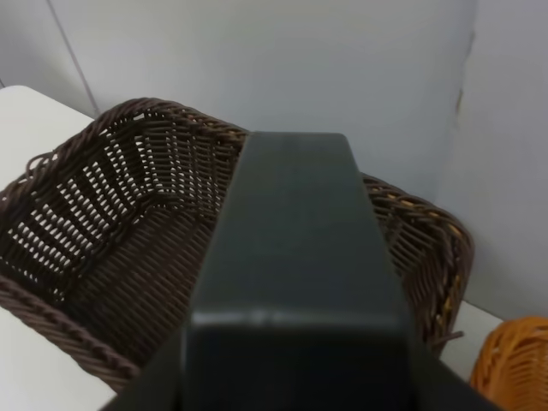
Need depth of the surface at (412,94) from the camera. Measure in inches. 12.1
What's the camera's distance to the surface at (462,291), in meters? 0.289
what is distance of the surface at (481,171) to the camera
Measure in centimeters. 30.7
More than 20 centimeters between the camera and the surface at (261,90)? yep
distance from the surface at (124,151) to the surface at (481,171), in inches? 10.9
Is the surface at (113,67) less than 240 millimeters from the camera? nope
